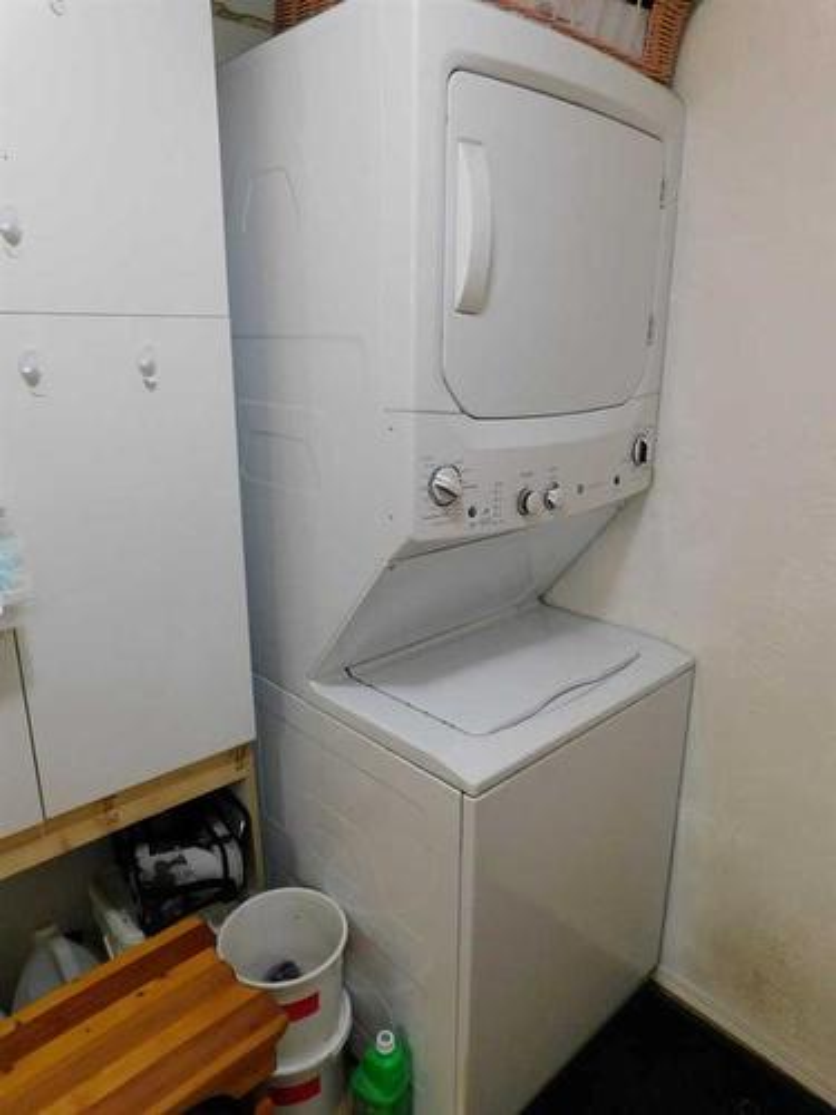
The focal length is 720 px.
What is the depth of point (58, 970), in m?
1.69
